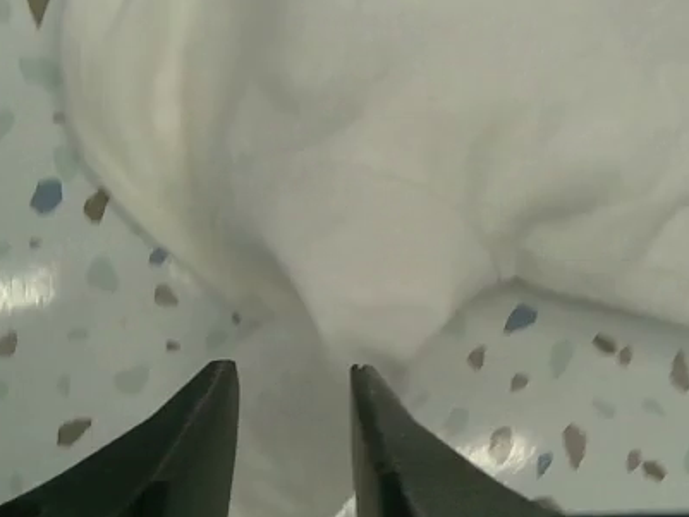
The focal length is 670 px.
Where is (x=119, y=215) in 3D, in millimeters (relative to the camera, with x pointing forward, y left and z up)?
(285, 97, 18)

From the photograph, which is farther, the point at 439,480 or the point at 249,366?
the point at 249,366

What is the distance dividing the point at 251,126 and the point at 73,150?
3.09 inches

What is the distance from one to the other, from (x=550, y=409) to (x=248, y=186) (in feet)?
0.591

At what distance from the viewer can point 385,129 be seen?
0.927ft

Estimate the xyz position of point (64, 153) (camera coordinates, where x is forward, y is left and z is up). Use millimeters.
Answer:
(283, 120, 45)

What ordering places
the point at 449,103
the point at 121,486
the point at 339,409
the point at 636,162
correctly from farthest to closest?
1. the point at 636,162
2. the point at 449,103
3. the point at 339,409
4. the point at 121,486

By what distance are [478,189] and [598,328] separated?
104 mm

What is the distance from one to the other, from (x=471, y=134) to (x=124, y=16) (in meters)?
0.163

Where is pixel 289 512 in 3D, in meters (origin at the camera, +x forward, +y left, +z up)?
(0.282, 0.023, -0.108)

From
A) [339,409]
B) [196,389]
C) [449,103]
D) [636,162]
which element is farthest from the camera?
[636,162]

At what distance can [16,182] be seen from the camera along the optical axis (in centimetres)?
27.6

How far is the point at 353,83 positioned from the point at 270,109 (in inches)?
1.42

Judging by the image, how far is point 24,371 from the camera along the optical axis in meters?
0.268

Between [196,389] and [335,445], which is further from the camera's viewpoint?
[335,445]

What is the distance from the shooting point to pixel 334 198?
0.270m

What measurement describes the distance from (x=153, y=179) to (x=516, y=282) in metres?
0.177

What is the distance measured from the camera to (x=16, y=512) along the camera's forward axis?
71 mm

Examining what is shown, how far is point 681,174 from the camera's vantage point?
1.082 ft

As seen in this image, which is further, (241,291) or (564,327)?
(564,327)

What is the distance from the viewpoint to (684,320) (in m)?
0.337

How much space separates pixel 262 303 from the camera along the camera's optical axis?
0.953 ft

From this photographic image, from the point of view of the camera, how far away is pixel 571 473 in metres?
0.322
